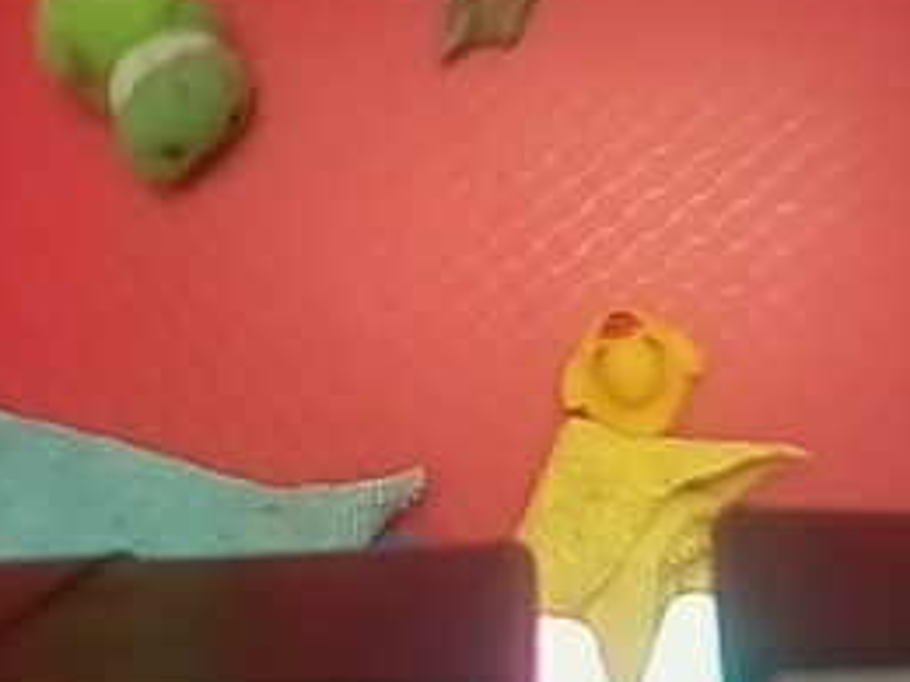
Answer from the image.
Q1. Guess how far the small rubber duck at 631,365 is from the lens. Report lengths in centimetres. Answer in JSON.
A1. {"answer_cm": 28.6}

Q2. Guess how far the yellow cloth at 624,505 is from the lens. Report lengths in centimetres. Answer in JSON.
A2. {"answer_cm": 27.8}

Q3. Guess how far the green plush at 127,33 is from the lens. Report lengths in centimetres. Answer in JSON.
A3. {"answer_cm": 29.4}

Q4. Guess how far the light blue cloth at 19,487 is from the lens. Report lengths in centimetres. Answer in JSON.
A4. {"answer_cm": 29.8}

